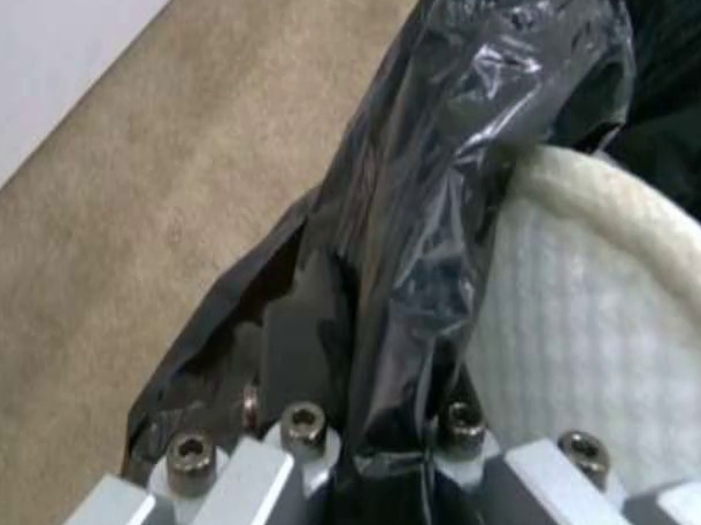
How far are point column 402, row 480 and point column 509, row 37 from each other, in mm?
That's roughly 69mm.

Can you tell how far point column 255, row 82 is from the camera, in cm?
Estimated at 77.8cm.

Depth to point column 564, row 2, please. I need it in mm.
It's 121mm away.

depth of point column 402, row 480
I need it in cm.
The camera is 9.2cm from point column 402, row 480.

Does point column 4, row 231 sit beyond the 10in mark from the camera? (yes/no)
yes

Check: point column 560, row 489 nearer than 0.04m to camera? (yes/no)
no

